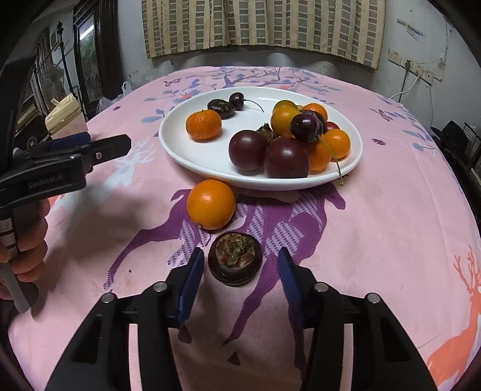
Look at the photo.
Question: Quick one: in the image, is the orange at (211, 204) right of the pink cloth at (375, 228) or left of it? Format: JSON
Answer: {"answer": "left"}

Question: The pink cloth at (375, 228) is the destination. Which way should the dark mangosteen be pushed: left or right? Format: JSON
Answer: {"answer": "right"}

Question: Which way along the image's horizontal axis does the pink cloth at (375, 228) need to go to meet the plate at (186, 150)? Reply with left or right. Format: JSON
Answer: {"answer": "left"}

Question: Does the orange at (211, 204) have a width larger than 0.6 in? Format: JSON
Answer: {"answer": true}

